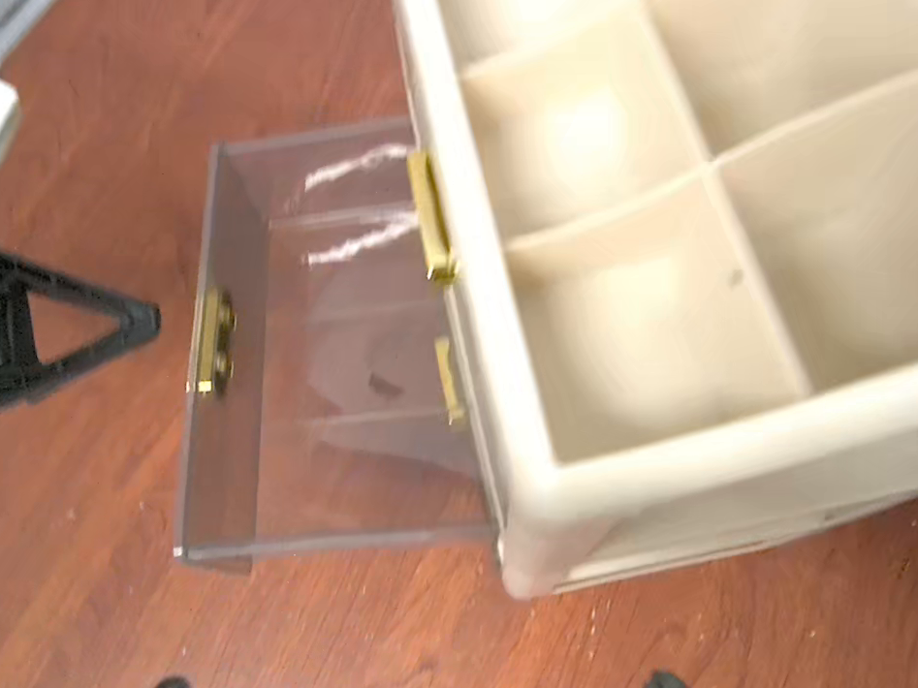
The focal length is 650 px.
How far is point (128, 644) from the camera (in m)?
0.373
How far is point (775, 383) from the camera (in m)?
0.129
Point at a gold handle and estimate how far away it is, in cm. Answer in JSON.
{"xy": [443, 267], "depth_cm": 16.0}
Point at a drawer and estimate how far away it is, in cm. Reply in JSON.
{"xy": [327, 437], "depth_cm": 40.6}
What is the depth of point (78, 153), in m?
0.508
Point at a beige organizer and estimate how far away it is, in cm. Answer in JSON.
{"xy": [902, 142], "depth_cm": 14.7}
